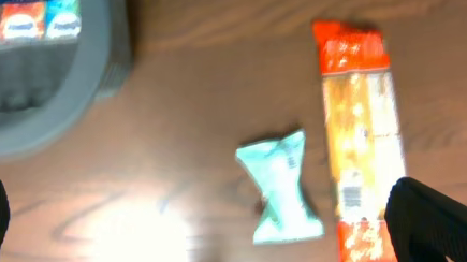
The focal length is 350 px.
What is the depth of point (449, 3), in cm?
46.4
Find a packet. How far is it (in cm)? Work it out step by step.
Pixel: (271, 158)
Edge pixels: (269, 140), (290, 242)
Apparent size = sqrt((290 - 269)**2 + (242 - 140)**2) = 104 px
Actual size ~ 12.6 cm
Depth = focal length * actual size / apparent size = 350 * 12.6 / 104 = 42.4 cm
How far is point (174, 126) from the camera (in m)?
0.47
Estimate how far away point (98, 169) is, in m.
0.47
